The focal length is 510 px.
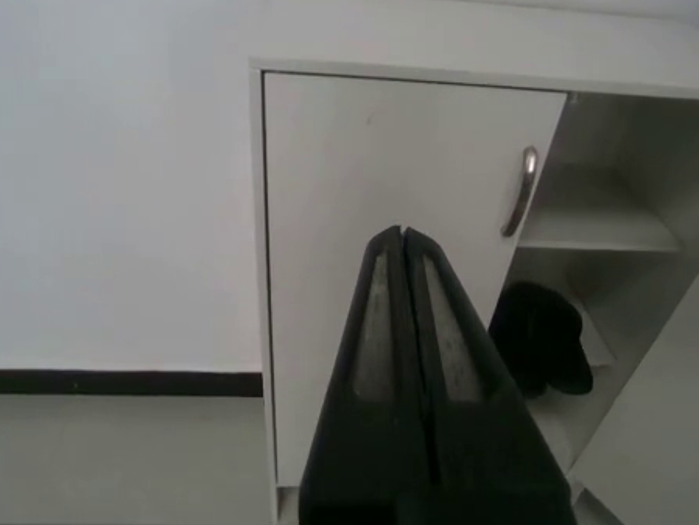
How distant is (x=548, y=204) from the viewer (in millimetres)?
656

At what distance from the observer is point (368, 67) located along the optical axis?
36.9cm

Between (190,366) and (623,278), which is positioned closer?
(623,278)

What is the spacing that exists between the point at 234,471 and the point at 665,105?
87.0cm

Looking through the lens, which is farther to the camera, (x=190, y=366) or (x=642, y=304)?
(x=190, y=366)

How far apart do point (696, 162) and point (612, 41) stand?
18.8 cm

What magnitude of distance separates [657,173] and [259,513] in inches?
31.16

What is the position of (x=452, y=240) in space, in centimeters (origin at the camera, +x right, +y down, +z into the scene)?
(9.6, -2.0, 47.5)

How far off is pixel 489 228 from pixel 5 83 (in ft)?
2.02

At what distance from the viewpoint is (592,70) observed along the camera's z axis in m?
0.41

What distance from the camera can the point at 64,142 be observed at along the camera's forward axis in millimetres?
694

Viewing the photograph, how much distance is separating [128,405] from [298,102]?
807 millimetres

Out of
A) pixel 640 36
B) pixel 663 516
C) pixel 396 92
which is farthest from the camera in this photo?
pixel 663 516

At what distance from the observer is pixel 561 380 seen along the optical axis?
2.225 ft

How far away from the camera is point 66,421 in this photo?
3.101 ft

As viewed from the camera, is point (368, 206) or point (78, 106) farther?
point (78, 106)

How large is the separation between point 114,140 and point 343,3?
36.7 centimetres

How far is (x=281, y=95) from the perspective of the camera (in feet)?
1.23

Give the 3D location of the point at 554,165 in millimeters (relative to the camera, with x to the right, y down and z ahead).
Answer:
(299, -140, 736)

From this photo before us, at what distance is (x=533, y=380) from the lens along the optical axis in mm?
675

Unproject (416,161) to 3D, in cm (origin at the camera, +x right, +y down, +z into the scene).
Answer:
(5.5, -8.3, 42.0)

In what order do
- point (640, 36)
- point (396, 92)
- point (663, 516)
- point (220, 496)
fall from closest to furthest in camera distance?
1. point (396, 92)
2. point (640, 36)
3. point (663, 516)
4. point (220, 496)

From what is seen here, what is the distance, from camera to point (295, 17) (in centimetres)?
45.9
